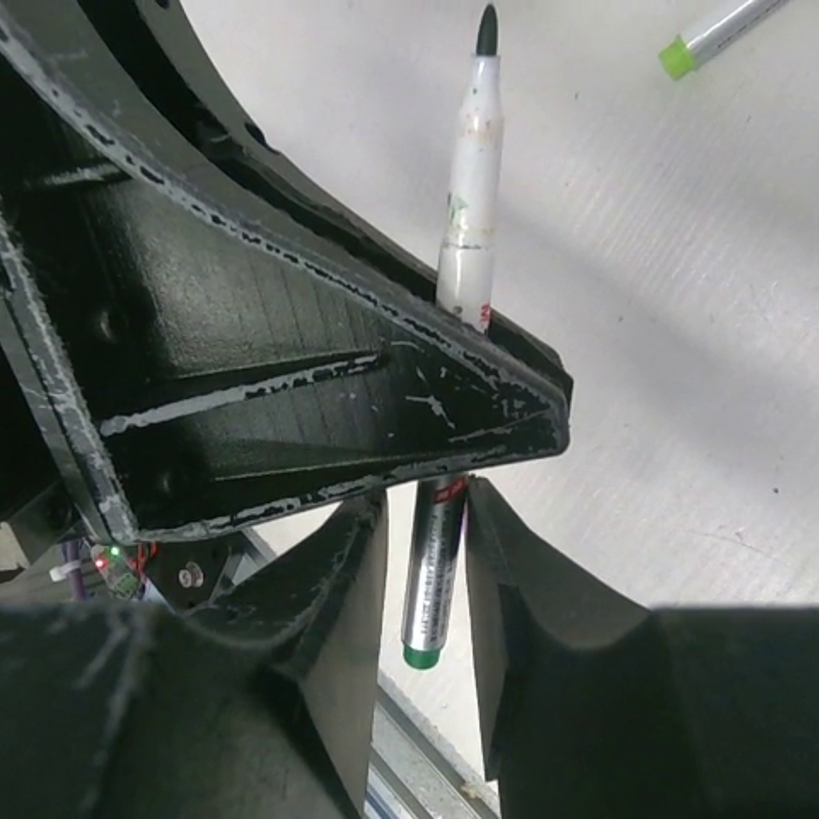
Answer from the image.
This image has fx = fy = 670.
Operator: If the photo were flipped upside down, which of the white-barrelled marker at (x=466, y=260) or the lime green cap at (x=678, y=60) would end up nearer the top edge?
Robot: the white-barrelled marker
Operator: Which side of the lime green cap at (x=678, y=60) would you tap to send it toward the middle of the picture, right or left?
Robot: right
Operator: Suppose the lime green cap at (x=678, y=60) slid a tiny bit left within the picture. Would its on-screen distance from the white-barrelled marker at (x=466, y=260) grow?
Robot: no
